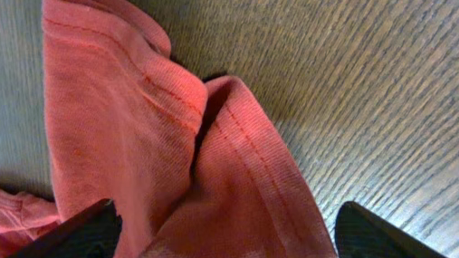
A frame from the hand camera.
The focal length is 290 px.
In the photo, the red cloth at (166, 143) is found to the left of the gripper.
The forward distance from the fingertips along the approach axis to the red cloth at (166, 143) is 1.6 centimetres.
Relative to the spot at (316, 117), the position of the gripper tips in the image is lower.
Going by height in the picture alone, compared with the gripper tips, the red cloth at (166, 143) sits higher.
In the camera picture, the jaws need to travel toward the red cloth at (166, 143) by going up.
